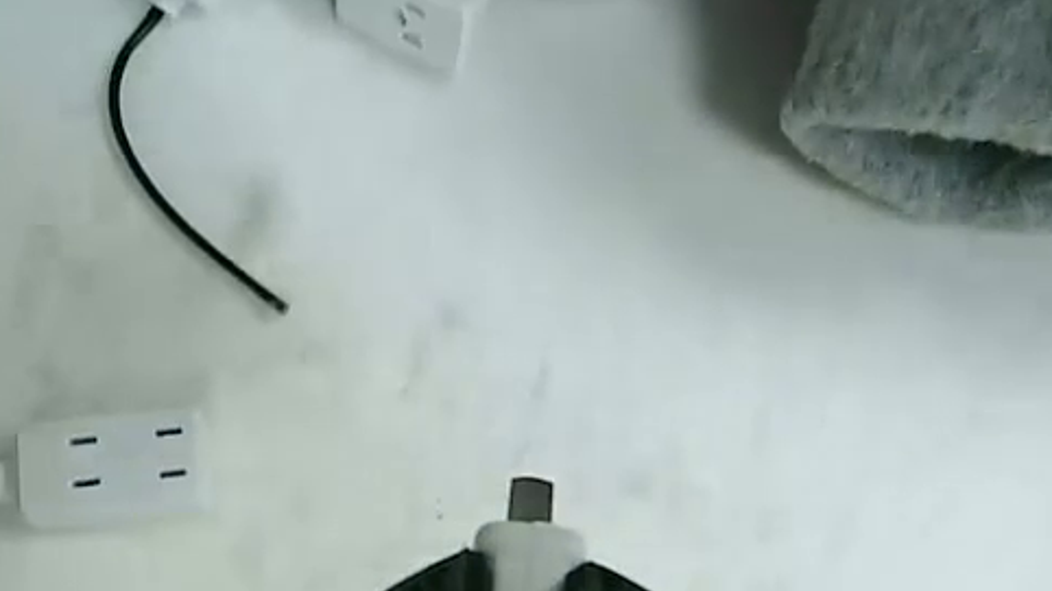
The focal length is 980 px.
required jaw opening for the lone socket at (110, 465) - 3 cm
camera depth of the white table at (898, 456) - 34 cm
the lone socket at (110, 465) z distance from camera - 27 cm
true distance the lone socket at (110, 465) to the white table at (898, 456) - 25 cm
